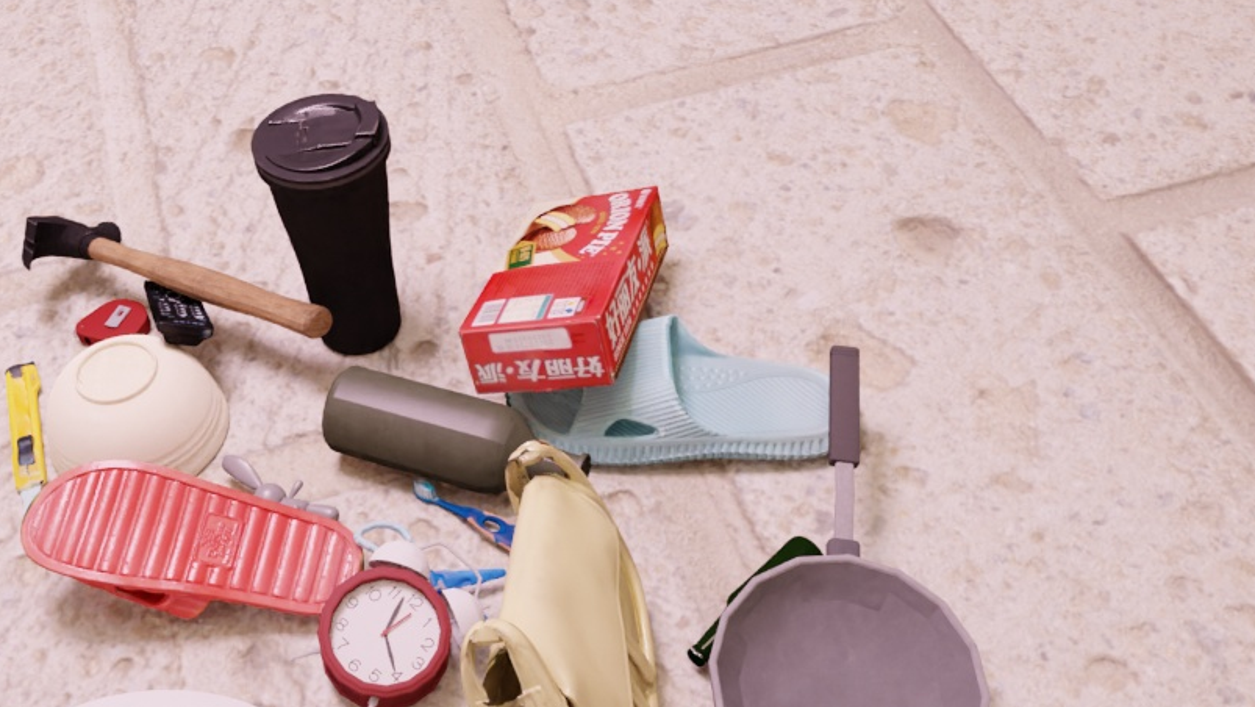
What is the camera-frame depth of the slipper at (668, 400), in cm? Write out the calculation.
Edge pixels: (508, 396), (827, 384)
Actual size across the line of sight ≈ 24.8 cm
Size in the image = √((827 - 508)² + (396 - 384)²) = 319 px
Focal length ≈ 1430 px
Distance = focal length × actual size / size in the image = 1430 × 24.8 / 319 = 111.2 cm
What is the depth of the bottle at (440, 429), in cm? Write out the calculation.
Edge pixels: (331, 383), (532, 439)
Actual size across the line of sight ≈ 16.0 cm
Size in the image = √((532 - 331)² + (439 - 383)²) = 209 px
Distance = focal length × actual size / size in the image = 1430 × 16.0 / 209 = 109.5 cm
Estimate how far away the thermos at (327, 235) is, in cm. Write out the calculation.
Edge pixels: (299, 98), (393, 339)
Actual size across the line of sight ≈ 20.9 cm
Size in the image = √((393 - 299)² + (339 - 98)²) = 259 px
Distance = focal length × actual size / size in the image = 1430 × 20.9 / 259 = 115.4 cm
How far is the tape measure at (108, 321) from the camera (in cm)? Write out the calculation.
Edge pixels: (75, 329), (148, 313)
Actual size across the line of sight ≈ 6.6 cm
Size in the image = √((148 - 75)² + (329 - 313)²) = 75 px
Distance = focal length × actual size / size in the image = 1430 × 6.6 / 75 = 125.8 cm
